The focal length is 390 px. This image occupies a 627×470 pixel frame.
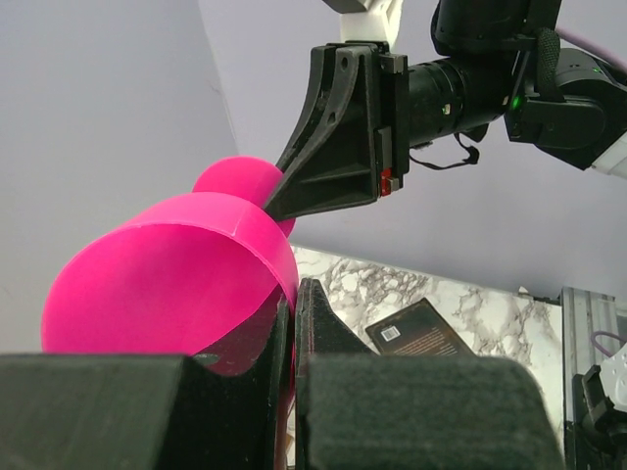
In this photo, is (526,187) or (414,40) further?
(526,187)

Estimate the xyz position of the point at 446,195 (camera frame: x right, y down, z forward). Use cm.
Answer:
(25.8, -9.0, 76.7)

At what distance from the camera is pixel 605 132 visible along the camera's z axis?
26.4 cm

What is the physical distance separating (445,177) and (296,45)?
37.2 cm

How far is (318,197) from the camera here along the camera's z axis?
10.28 inches

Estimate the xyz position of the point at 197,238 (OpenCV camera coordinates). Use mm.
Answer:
(-53, -1, 171)

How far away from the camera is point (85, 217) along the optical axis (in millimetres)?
598

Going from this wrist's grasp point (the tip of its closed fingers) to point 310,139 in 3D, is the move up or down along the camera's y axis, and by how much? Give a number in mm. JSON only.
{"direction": "up", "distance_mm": 84}

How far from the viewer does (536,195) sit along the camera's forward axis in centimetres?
69.3

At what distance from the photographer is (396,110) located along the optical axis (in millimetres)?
236

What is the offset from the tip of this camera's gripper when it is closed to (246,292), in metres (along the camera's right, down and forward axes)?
(-0.026, 0.006, 0.030)

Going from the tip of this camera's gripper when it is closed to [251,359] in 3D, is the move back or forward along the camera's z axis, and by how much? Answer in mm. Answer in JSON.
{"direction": "back", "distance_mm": 76}

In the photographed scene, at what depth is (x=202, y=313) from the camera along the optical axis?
174mm

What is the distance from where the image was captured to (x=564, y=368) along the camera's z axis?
0.676 m

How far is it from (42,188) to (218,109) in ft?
1.322

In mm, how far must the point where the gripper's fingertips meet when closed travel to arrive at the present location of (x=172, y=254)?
60

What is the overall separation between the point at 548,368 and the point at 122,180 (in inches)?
32.02

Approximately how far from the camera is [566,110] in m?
0.248

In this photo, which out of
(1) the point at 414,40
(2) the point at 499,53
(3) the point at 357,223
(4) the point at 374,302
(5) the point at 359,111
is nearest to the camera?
(5) the point at 359,111

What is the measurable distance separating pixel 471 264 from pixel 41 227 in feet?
2.642

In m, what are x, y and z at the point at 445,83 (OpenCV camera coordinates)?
(0.087, -0.106, 0.259)

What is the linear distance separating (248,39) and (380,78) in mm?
592

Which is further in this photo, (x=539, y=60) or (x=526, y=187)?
(x=526, y=187)

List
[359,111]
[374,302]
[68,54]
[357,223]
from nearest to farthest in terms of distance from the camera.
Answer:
[359,111] → [68,54] → [374,302] → [357,223]

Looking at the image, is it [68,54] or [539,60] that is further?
[68,54]

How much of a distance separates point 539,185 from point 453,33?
52.6 centimetres

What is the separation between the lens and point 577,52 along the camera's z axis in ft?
0.914
